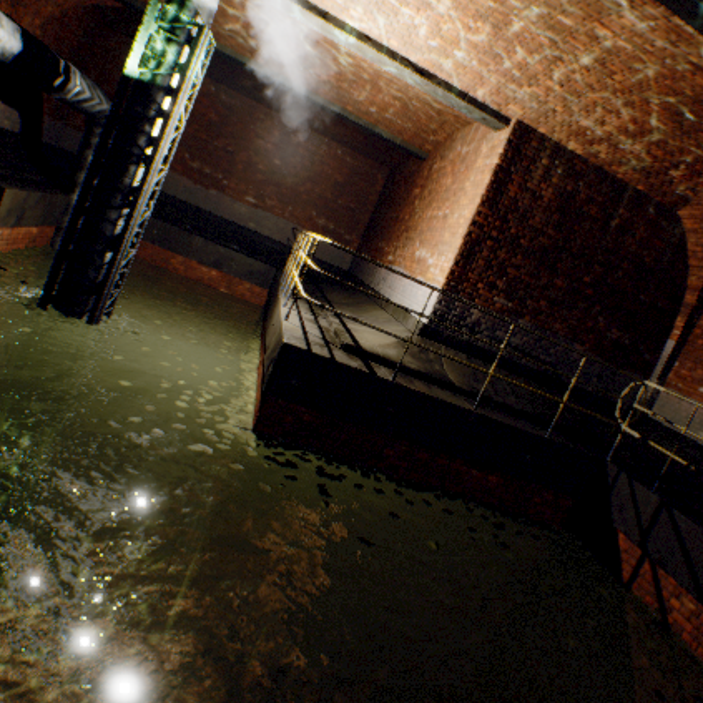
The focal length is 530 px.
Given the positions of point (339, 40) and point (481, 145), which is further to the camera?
point (481, 145)

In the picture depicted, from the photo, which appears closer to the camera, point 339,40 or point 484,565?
point 484,565

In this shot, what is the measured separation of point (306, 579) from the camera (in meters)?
7.39

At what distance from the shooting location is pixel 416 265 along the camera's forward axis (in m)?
10.9

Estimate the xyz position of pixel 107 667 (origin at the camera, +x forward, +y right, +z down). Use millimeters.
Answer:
(7177, -2959, 3907)

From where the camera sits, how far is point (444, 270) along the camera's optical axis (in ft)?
29.8

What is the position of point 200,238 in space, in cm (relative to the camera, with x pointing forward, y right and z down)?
(1566, -418, -324)

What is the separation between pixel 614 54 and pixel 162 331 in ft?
44.9

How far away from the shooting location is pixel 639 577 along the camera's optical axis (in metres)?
6.45

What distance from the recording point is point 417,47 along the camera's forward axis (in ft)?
25.5

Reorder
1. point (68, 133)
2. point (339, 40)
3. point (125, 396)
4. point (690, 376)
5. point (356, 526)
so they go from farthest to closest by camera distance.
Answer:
point (68, 133) → point (125, 396) → point (690, 376) → point (339, 40) → point (356, 526)

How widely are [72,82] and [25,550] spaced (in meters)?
7.48

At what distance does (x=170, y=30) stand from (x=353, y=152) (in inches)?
427

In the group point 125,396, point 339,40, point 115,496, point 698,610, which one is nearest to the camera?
point 698,610

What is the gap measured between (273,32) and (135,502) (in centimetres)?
975

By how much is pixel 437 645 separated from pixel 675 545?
12.5 ft

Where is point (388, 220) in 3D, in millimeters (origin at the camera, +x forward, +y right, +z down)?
(15297, 1152, -3829)

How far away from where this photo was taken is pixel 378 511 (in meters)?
7.30

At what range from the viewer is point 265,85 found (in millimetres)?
15632

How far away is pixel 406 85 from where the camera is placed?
10.3 meters

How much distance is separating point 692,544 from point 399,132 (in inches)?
424

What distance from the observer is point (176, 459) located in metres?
13.0
